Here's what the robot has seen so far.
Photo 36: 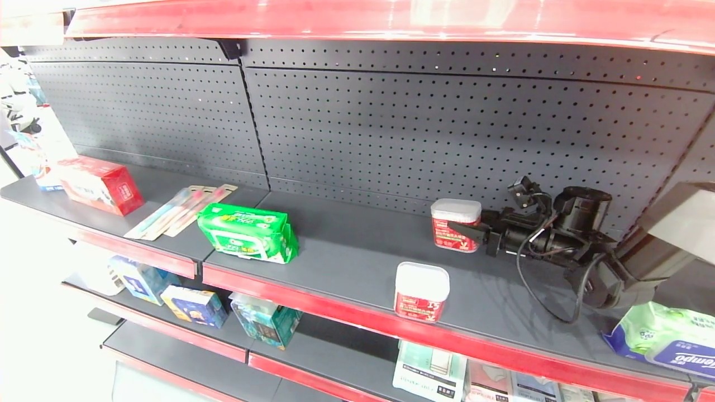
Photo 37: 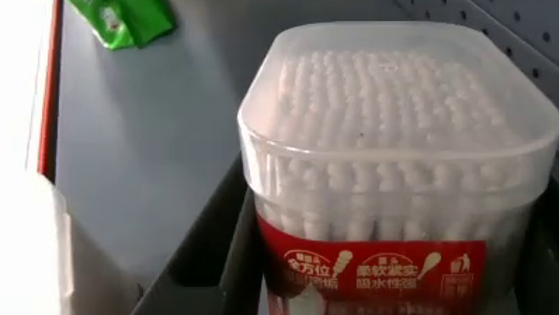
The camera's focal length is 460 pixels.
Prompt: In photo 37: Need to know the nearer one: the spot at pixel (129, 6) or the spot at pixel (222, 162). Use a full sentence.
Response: Out of the spot at pixel (129, 6) and the spot at pixel (222, 162), closest to the camera is the spot at pixel (222, 162).

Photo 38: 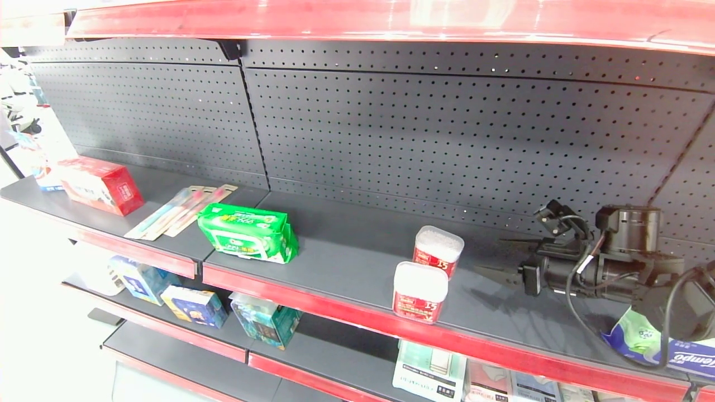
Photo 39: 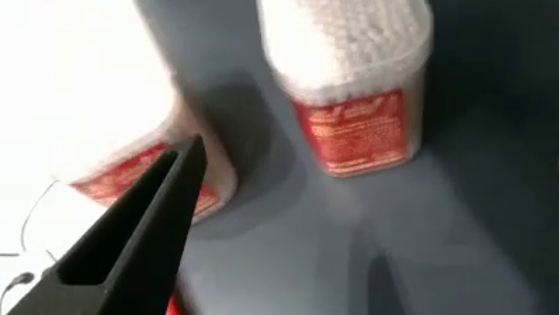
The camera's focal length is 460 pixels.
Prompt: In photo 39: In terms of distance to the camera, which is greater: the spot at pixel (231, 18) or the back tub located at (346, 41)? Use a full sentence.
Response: When the spot at pixel (231, 18) and the back tub located at (346, 41) are compared by camera distance, the farther is the spot at pixel (231, 18).

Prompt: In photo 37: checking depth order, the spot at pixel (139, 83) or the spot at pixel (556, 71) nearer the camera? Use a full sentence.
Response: Looking at the spot at pixel (139, 83) and the spot at pixel (556, 71), what sits nearer the lens is the spot at pixel (556, 71).

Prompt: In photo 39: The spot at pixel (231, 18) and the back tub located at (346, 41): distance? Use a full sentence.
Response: The vector from the spot at pixel (231, 18) to the back tub located at (346, 41) has a length of 156 mm.

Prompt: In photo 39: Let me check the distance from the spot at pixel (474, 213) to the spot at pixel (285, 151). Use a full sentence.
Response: The distance separating the spot at pixel (474, 213) and the spot at pixel (285, 151) is roughly 102 mm.

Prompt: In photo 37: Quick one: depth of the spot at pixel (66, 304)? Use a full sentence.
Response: The spot at pixel (66, 304) appears at a camera distance of 164 mm.

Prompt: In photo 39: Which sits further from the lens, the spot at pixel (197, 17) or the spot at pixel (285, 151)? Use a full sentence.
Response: Ranking the spot at pixel (285, 151) and the spot at pixel (197, 17) by depth, the farther comes out as the spot at pixel (197, 17).

